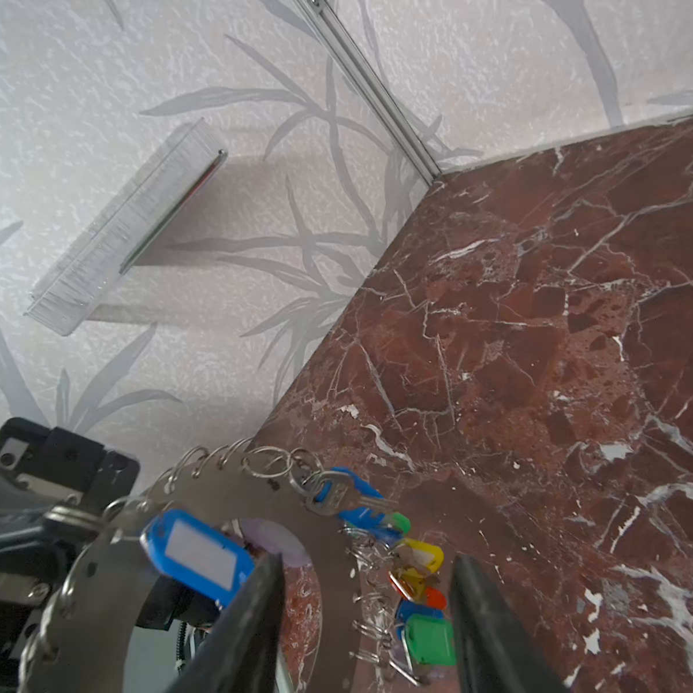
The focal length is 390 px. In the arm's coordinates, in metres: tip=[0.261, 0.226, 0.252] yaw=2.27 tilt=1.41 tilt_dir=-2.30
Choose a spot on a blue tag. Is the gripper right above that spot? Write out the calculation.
Blue tag: at (200, 555)
Where the gripper would land: below the image
Offset right in the image ≈ -0.064 m
Offset up in the image ≈ 0.021 m
Image right, in the arm's axes = (cos(yaw), sin(yaw)) = (cos(2.27), sin(2.27)) = (-0.644, 0.765)
Image up, in the arm's axes = (-sin(yaw), cos(yaw)) = (-0.765, -0.644)
Move = offset right * image right + offset up * image up = -0.064 * (-0.644, 0.765) + 0.021 * (-0.765, -0.644) = (0.025, -0.062) m
Target = tip + move = (0.261, 0.226) + (0.025, -0.062) = (0.286, 0.164) m
Length of the move = sqrt(0.025^2 + (-0.062)^2) = 0.067 m
Lined up (within 0.02 m)? 0.067 >= 0.02, so no
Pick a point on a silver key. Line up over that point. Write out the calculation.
Silver key: at (343, 495)
Where the gripper would land: below the image
Offset right in the image ≈ -0.032 m
Offset up in the image ≈ 0.045 m
Image right, in the arm's axes = (cos(yaw), sin(yaw)) = (cos(2.27), sin(2.27)) = (-0.644, 0.765)
Image up, in the arm's axes = (-sin(yaw), cos(yaw)) = (-0.765, -0.644)
Move = offset right * image right + offset up * image up = -0.032 * (-0.644, 0.765) + 0.045 * (-0.765, -0.644) = (-0.014, -0.053) m
Target = tip + move = (0.261, 0.226) + (-0.014, -0.053) = (0.247, 0.173) m
Length of the move = sqrt((-0.014)^2 + (-0.053)^2) = 0.055 m
Already lined up (within 0.02 m)? 0.055 >= 0.02, so no
